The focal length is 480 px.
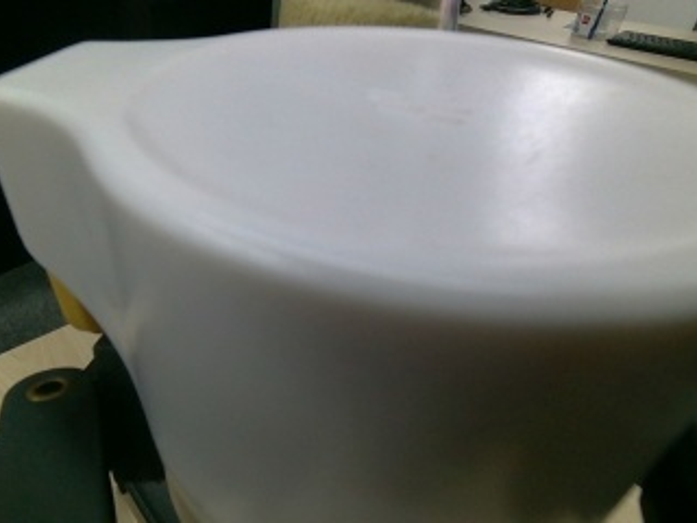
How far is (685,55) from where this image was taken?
1243 mm

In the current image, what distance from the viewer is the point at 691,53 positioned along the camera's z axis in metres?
1.24

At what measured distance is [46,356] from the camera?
1.485 ft

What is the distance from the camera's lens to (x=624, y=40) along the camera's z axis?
1337 mm

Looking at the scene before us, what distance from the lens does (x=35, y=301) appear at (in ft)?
4.24

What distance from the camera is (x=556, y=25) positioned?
1508 mm
